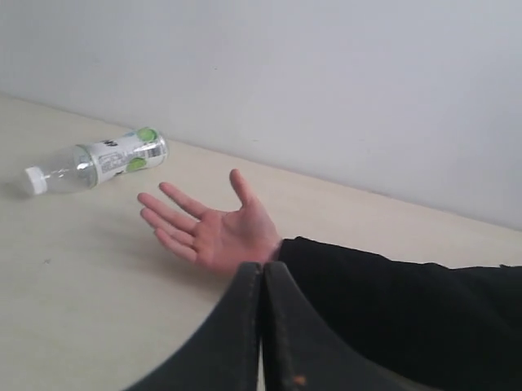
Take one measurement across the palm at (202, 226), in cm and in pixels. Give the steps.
True size ≈ 13.4 cm
Endpoints: (156, 235), (267, 215)
Size in pixels = sqrt((267 - 156)^2 + (235 - 215)^2) = 113 px
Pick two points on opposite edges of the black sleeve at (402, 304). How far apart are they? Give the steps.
True size ≈ 9.9 cm
Endpoints: (393, 370), (408, 263)
Size in pixels = sqrt((408 - 393)^2 + (370 - 263)^2) = 108 px
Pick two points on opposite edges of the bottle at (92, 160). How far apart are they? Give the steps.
True size ≈ 6.1 cm
Endpoints: (87, 144), (100, 182)
Size in pixels = sqrt((100 - 87)^2 + (182 - 144)^2) = 40 px
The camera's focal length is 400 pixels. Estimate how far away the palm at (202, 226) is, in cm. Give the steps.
Depth = focal length * true size / size in pixels = 400 * 13.4 / 113 = 47.4 cm
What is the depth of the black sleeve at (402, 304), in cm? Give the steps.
Depth = focal length * true size / size in pixels = 400 * 9.9 / 108 = 36.7 cm
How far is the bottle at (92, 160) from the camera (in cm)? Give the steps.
Depth = focal length * true size / size in pixels = 400 * 6.1 / 40 = 61.0 cm
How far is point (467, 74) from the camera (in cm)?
65.0
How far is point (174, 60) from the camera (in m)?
0.75
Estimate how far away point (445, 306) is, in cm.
36.1
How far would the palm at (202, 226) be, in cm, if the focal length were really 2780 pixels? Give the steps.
Depth = focal length * true size / size in pixels = 2780 * 13.4 / 113 = 329.7 cm
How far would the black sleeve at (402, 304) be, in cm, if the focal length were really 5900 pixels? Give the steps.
Depth = focal length * true size / size in pixels = 5900 * 9.9 / 108 = 540.8 cm
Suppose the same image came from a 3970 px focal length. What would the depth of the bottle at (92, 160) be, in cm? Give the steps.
Depth = focal length * true size / size in pixels = 3970 * 6.1 / 40 = 605.4 cm
